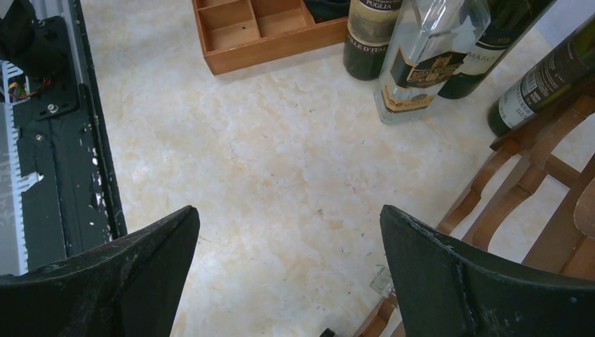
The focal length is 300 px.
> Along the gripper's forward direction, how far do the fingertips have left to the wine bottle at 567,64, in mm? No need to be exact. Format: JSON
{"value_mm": 194}
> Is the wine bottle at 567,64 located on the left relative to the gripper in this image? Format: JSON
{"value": false}
